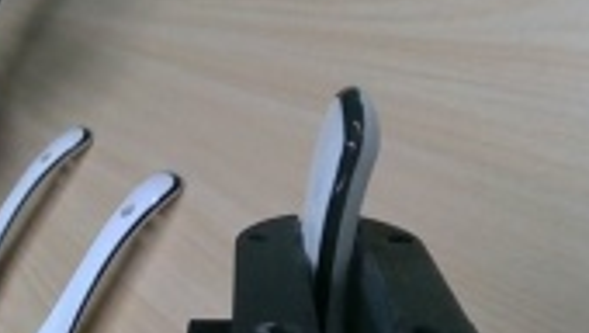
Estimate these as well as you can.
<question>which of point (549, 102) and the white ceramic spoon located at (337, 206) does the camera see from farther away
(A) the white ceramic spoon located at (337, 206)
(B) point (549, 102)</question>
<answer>B</answer>
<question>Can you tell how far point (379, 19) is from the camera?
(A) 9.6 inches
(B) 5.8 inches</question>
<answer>A</answer>
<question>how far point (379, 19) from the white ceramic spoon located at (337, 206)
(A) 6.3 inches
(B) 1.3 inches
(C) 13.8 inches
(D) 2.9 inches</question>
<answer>A</answer>
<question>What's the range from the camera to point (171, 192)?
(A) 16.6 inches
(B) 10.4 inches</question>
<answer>B</answer>
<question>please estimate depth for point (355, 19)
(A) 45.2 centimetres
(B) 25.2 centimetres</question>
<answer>B</answer>
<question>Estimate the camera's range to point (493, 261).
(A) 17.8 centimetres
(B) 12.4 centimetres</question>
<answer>A</answer>
